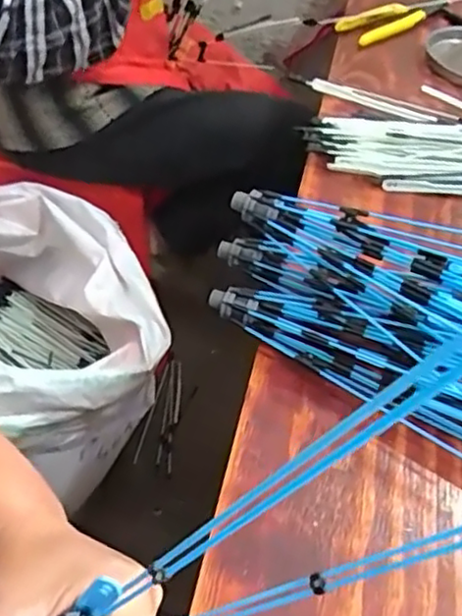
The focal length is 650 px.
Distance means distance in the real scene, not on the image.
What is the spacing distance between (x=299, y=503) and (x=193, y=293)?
2.793ft

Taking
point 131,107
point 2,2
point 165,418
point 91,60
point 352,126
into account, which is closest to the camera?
point 352,126

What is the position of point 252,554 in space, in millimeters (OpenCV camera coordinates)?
(13, 144, 383)

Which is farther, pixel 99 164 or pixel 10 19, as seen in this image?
pixel 99 164

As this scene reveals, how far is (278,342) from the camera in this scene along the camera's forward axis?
47.2cm

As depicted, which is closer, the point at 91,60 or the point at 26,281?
the point at 91,60

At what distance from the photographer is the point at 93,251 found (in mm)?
914

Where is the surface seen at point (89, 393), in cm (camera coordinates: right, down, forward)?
(-16.5, 9.9, 76.5)

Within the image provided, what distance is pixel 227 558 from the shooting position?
379 millimetres

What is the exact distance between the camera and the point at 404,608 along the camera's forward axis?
372 mm

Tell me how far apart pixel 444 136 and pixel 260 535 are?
434mm

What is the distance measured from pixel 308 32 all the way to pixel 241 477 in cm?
124.3

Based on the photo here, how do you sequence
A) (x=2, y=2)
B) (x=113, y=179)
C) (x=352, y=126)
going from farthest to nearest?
(x=113, y=179) > (x=2, y=2) > (x=352, y=126)

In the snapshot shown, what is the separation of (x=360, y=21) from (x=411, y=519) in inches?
25.72

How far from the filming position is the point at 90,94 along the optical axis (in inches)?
35.14

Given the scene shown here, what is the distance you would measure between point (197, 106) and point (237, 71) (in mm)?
143

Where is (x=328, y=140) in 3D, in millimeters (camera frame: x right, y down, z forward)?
(95, -164, 631)

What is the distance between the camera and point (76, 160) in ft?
3.295

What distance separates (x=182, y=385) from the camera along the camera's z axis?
127.8cm

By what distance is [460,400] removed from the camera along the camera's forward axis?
17.08 inches

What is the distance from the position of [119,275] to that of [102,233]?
0.068 m

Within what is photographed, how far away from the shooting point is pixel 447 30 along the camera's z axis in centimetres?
82.9

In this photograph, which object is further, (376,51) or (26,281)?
(26,281)
